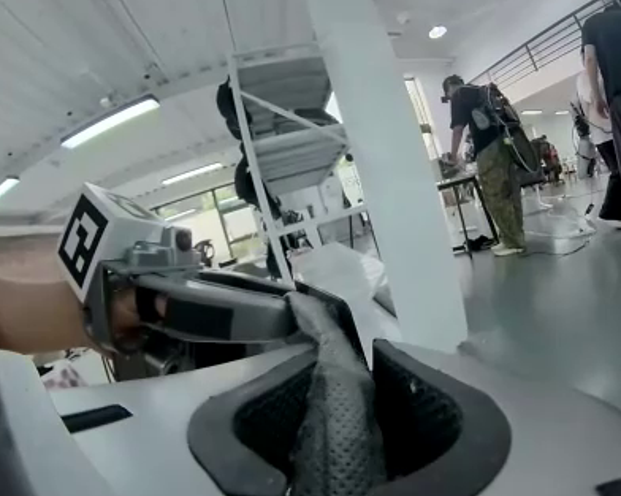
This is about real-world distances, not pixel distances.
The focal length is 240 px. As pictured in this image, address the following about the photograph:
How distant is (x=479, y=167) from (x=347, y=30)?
145.2 centimetres

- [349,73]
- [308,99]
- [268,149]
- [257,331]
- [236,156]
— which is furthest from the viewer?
[236,156]

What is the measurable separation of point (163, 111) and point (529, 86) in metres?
7.01

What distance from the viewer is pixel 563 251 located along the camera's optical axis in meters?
1.16

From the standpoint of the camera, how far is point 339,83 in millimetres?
868

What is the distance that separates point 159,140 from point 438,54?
7.36 m

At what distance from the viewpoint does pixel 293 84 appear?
4.114 feet

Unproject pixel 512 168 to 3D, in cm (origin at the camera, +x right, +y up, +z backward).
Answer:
(151.8, 59.2, -135.6)

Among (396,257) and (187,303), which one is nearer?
(187,303)

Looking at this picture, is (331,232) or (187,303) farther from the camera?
(331,232)

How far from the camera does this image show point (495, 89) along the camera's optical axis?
4.181 feet

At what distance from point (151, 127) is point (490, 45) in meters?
7.53

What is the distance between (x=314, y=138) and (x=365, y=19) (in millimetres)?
615

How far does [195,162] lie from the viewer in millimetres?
4050

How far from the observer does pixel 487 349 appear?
806mm

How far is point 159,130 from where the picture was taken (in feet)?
10.04

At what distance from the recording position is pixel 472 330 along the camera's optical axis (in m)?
0.96

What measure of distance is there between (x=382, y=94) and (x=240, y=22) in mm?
1781

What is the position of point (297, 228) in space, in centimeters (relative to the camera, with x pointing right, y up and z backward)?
(-6.0, 8.3, -105.1)

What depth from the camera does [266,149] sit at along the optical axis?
1.12 meters

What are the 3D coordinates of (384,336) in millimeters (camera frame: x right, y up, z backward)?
(444, -560, -1401)

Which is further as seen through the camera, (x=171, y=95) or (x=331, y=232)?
(x=331, y=232)

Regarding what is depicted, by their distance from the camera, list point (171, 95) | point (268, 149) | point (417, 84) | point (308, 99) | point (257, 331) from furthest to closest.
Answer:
1. point (417, 84)
2. point (171, 95)
3. point (308, 99)
4. point (268, 149)
5. point (257, 331)
